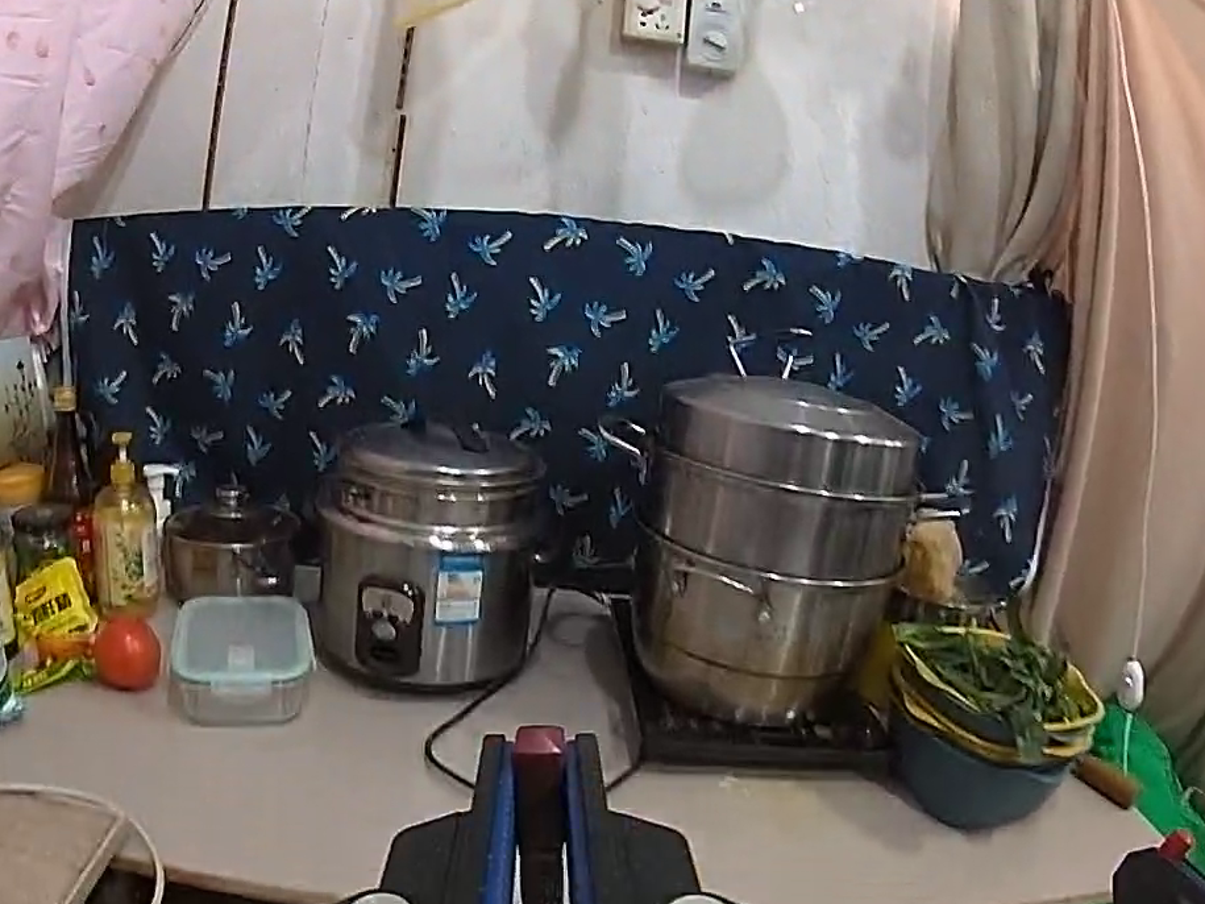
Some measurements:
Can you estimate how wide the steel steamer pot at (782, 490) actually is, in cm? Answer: 28.1 cm
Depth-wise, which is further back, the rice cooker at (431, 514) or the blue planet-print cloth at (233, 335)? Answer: the blue planet-print cloth
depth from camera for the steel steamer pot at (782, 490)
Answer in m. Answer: 0.706 m
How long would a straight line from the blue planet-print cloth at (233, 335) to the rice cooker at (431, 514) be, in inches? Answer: 18.0 in
